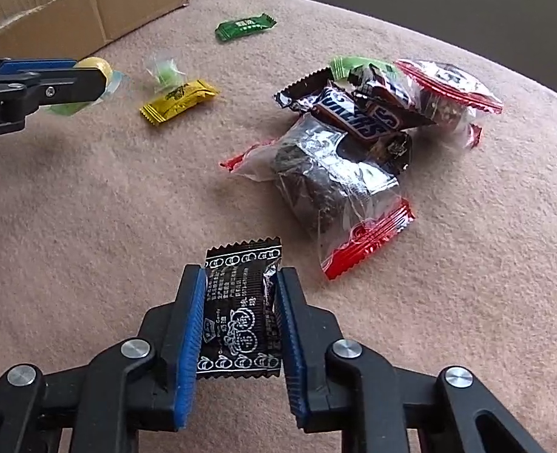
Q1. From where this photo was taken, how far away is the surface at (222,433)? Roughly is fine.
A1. Roughly 12 cm from the viewpoint.

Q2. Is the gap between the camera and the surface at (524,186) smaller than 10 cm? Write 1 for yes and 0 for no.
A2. 0

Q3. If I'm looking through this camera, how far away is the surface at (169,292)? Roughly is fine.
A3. The depth is 15 cm.

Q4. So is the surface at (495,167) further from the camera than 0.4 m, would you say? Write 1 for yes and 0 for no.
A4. 0

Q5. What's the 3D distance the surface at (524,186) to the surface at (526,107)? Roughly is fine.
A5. Best guess: 8 cm.

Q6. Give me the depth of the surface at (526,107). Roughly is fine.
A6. 22 cm, roughly.

